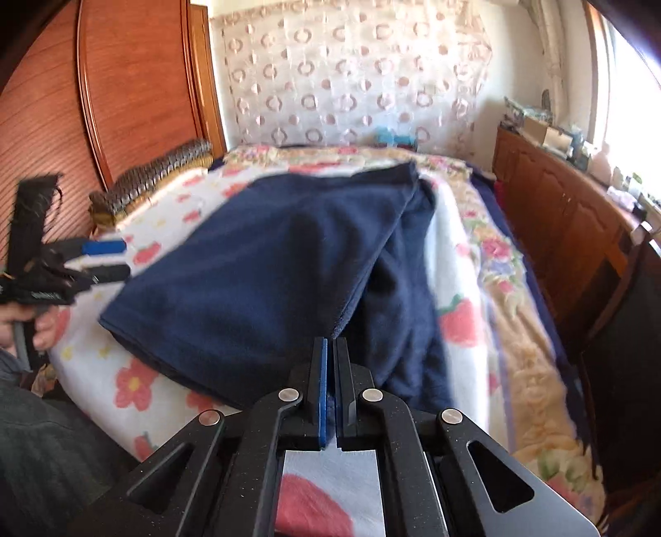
Which has the larger depth value, the spot at (x=415, y=394) or the navy garment at (x=264, y=264)?

The navy garment at (x=264, y=264)

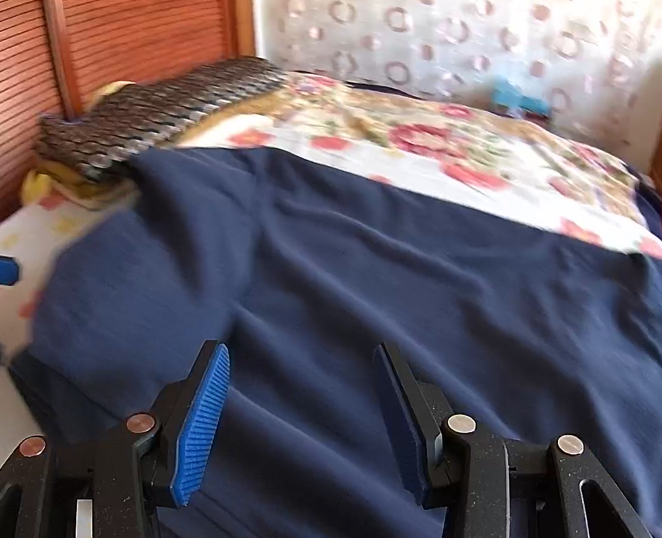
Which has the larger depth value, the spot at (x=477, y=71) or the spot at (x=19, y=313)?

The spot at (x=477, y=71)

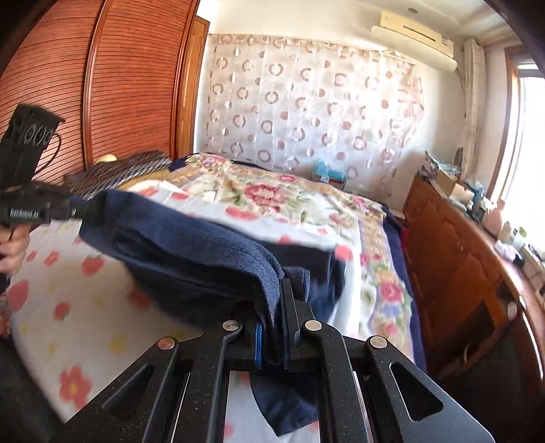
Which has the larger depth value, the navy garment at (x=191, y=252) or the spot at (x=403, y=201)?

The spot at (x=403, y=201)

